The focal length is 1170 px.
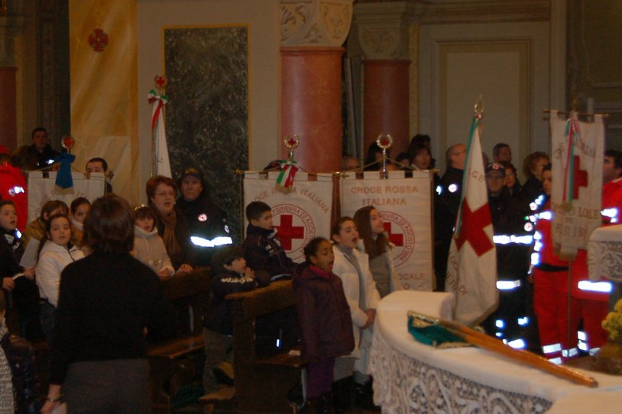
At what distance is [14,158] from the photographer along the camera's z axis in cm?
1119

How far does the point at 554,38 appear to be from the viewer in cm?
1459

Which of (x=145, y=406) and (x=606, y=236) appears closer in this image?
(x=145, y=406)

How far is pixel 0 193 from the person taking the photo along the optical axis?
10.0m

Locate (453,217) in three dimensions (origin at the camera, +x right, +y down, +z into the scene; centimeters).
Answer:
(124, 8, 1039)

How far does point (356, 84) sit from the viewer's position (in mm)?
16073

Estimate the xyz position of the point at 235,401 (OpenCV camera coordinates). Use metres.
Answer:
(-0.50, 1.28, 7.72)

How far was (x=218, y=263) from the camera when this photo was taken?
312 inches

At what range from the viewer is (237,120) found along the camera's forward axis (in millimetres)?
9742

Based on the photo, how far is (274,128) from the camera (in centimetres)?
962

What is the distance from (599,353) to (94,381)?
3.14m

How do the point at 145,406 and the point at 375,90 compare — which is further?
the point at 375,90

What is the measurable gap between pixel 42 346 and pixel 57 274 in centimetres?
94

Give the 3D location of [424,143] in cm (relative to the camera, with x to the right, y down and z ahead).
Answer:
(110, -62, 1148)

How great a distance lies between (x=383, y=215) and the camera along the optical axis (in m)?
8.89

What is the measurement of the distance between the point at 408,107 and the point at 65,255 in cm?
842

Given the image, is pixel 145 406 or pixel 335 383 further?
pixel 335 383

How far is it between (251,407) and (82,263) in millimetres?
3134

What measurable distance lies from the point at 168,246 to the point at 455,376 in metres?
4.93

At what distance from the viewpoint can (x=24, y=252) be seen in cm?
828

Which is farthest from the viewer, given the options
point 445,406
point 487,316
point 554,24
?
point 554,24

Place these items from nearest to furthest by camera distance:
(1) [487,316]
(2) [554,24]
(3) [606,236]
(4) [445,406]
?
(4) [445,406]
(3) [606,236]
(1) [487,316]
(2) [554,24]

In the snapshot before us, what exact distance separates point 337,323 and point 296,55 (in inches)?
116
